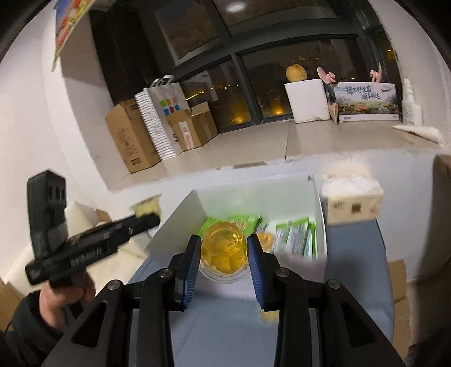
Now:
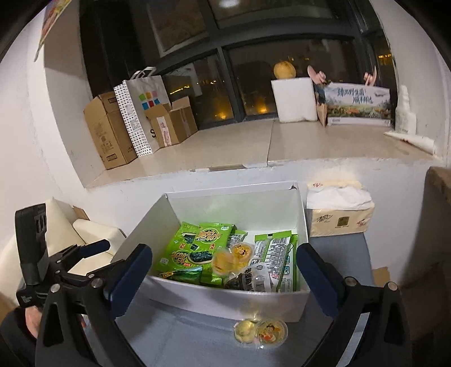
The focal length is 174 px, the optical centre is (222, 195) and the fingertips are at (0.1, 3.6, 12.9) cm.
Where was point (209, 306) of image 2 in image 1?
[235, 290]
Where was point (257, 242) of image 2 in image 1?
[278, 231]
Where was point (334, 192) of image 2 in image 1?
[346, 181]
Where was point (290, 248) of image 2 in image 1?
[308, 233]
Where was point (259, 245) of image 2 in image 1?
[280, 233]
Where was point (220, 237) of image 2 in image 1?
[247, 227]
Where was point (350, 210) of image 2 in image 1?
[362, 197]
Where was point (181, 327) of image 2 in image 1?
[207, 312]
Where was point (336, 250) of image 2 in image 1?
[351, 235]
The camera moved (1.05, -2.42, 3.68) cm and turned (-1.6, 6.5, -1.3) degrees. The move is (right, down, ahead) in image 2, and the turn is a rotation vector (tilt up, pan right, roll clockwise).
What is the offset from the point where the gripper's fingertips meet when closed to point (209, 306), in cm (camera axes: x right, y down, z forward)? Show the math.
Match in image 1: (235, 290)
Lens distortion: too large to triangulate
Depth by eye ≈ 19.5 cm
Right of the camera ≈ -1.7 cm
Down from the camera ≈ 14.7 cm
From the fingertips = (right, down, depth) − fingertips = (-1.7, 14.7, 19.5) − (0.1, 3.6, 12.9) = (-1.8, 11.1, 6.6) cm
Would closing now pinch that exact spot? no
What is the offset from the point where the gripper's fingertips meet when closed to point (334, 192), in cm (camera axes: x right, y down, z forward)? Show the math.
Match in image 1: (346, 181)
Lens distortion: too large to triangulate
Depth by eye ≈ 26.3 cm
Right of the camera ≈ 20.0 cm
Down from the camera ≈ -0.4 cm
From the fingertips = (right, down, depth) − fingertips = (20.0, -0.4, 26.3) − (0.1, 3.6, 12.9) = (19.9, -4.0, 13.4) cm
Would closing now pinch that exact spot? no
